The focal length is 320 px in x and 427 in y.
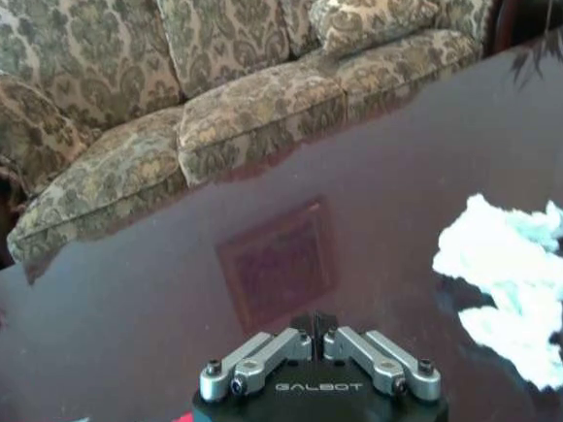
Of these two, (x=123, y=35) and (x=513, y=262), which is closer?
(x=513, y=262)

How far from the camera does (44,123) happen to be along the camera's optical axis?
3.734 ft

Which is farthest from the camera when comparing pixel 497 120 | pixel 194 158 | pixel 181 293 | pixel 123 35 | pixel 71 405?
pixel 123 35

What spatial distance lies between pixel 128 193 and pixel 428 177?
85.4 cm

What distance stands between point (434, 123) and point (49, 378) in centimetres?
64.5

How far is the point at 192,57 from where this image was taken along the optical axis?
1.464 meters

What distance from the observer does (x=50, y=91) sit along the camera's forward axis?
1.371m

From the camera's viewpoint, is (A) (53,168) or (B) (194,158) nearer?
(B) (194,158)

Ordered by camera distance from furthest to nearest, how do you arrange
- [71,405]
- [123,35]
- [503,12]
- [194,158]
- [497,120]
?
[123,35] > [503,12] > [194,158] > [497,120] > [71,405]

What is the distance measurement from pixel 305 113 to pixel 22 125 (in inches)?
36.47

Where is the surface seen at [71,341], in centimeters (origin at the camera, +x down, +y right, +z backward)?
(12.8, -27.2, -41.3)

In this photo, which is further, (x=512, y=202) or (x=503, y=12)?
(x=503, y=12)

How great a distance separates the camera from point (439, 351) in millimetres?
265

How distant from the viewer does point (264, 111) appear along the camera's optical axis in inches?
40.42

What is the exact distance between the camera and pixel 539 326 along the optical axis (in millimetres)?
238

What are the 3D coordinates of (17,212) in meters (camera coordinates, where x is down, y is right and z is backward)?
(0.005, -0.828, -1.016)

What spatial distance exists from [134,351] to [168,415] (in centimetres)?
10.1

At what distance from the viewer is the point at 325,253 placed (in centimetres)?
39.8

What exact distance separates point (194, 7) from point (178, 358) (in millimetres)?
1375

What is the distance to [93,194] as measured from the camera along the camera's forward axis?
0.974 metres

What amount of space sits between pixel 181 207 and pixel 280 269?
277 millimetres

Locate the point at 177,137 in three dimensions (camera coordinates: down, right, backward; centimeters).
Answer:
(-19.8, -37.1, -114.5)

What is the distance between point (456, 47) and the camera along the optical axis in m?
1.090
